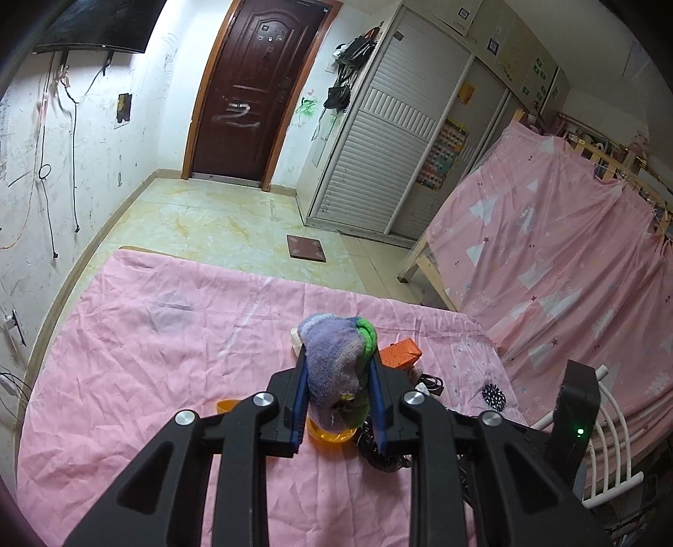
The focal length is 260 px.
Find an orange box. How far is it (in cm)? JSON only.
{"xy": [403, 354], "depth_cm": 23.9}
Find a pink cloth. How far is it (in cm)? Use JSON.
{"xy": [162, 335], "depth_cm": 18.7}
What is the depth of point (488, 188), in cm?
130.2
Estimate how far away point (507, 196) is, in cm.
119.5
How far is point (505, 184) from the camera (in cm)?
121.2
